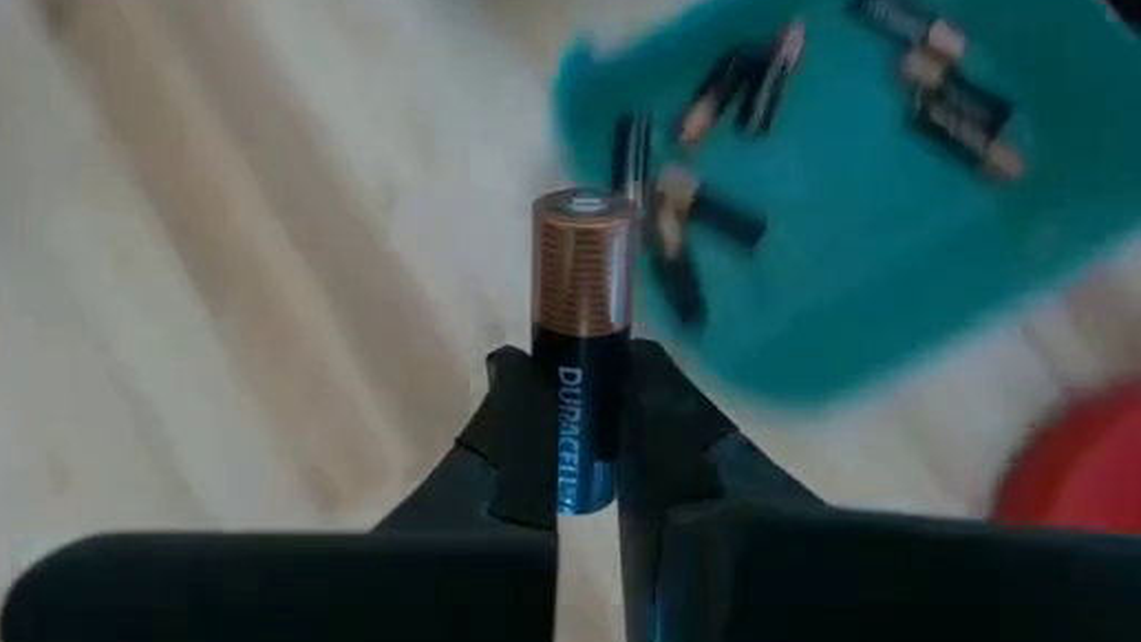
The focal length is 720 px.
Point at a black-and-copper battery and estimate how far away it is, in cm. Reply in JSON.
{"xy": [585, 228], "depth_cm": 9.2}
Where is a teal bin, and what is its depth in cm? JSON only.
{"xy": [908, 245], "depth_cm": 29.3}
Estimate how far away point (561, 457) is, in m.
0.09
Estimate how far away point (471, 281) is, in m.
0.31
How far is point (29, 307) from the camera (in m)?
0.32
